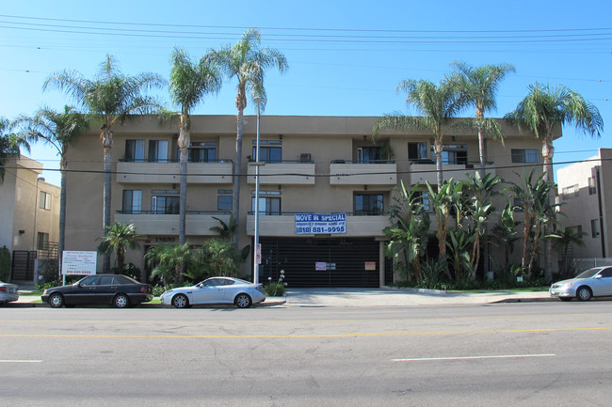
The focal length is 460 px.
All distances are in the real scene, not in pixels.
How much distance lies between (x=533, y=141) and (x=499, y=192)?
6.34m

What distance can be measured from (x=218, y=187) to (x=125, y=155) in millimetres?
6190

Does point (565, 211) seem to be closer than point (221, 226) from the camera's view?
No

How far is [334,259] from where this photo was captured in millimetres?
27969

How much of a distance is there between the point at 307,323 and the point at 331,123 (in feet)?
57.3

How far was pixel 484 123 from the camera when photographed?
25469 millimetres

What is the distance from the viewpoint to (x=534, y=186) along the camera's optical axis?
2600cm

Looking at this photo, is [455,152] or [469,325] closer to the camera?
[469,325]

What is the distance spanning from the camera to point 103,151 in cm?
2819

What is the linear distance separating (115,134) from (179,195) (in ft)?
18.2

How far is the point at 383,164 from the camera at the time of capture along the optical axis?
91.5 feet

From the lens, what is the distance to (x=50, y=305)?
18.1 metres

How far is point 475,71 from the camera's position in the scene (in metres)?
26.0

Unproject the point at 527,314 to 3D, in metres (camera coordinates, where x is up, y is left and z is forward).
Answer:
(-3.36, -6.71, 13.85)

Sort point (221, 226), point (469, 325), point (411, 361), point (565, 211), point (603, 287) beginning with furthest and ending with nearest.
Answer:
point (565, 211)
point (221, 226)
point (603, 287)
point (469, 325)
point (411, 361)

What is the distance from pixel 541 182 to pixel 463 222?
15.1 feet

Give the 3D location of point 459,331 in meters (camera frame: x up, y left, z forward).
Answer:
(-2.99, -3.59, 10.70)

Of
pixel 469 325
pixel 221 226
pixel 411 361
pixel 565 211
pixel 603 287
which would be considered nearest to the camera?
pixel 411 361

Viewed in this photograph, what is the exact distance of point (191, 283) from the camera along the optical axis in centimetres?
2283

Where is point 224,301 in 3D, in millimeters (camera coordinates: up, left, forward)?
(-3778, 3142, 17672)

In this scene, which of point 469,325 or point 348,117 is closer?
point 469,325

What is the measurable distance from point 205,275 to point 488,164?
17.9 metres

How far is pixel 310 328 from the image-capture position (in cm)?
1153
